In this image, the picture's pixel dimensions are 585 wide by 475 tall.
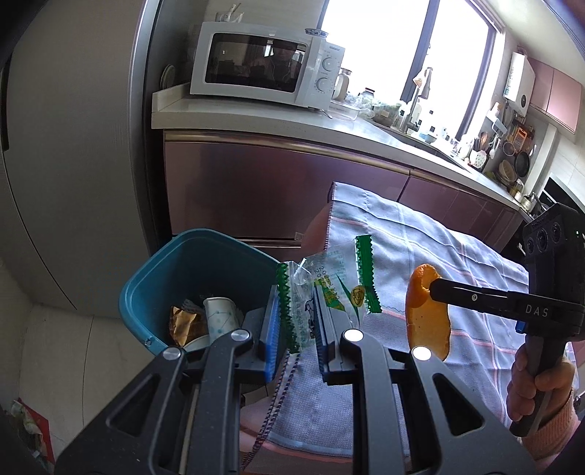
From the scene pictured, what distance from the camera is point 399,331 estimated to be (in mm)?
211

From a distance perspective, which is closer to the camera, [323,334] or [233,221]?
[323,334]

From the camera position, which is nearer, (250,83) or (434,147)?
(250,83)

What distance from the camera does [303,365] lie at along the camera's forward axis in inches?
6.58

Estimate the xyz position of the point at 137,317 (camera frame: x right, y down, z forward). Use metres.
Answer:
(-0.205, 0.105, 0.226)

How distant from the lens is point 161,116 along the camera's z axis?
382 mm

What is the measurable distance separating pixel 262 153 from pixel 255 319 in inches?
19.08

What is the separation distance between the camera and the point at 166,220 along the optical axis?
60.5 cm

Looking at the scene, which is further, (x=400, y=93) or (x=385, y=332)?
(x=400, y=93)

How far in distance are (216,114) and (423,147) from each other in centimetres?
119.2

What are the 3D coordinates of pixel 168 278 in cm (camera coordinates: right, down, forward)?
(-20.0, 6.7, 31.2)

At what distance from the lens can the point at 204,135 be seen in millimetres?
448

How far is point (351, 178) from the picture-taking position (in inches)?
24.21

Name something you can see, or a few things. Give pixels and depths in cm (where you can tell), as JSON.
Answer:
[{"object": "wrapper", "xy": [329, 292]}, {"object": "bin", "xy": [165, 267], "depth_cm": 29.7}]

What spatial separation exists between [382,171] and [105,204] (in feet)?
2.494

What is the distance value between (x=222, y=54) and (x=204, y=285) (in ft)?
2.052

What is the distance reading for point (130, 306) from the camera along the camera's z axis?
21.5 cm

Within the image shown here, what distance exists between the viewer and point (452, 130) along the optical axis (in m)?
1.326
